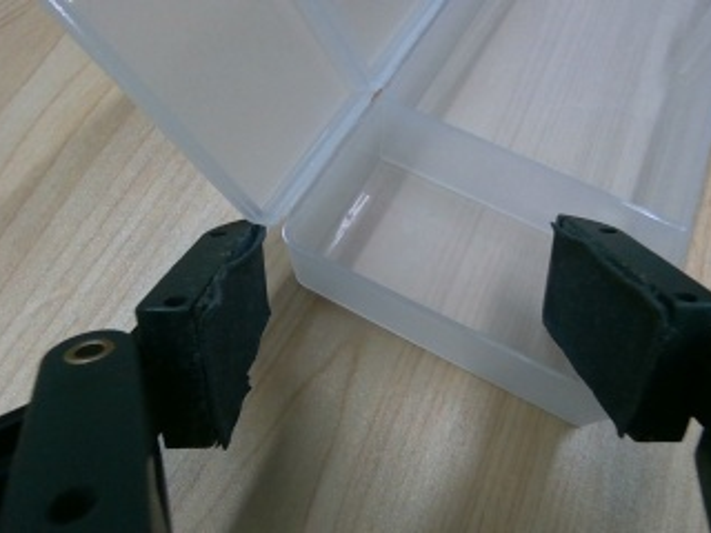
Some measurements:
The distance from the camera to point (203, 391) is 6.7 cm.
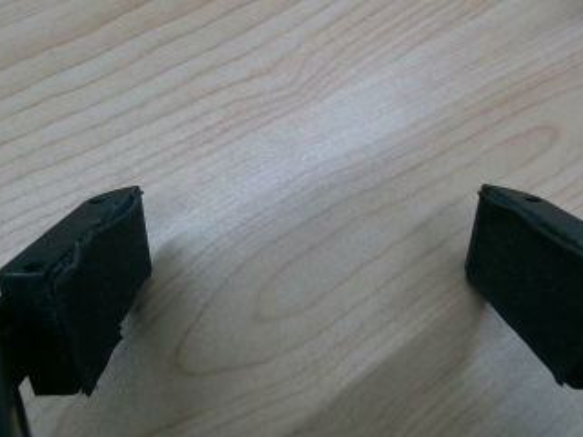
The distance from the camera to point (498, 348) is 9.4 cm.
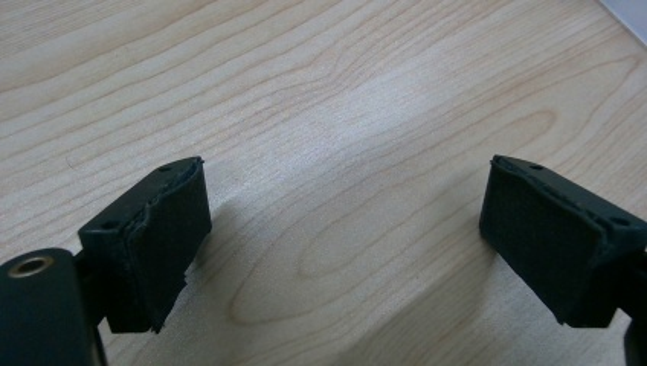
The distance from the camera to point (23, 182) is 10.4 cm.
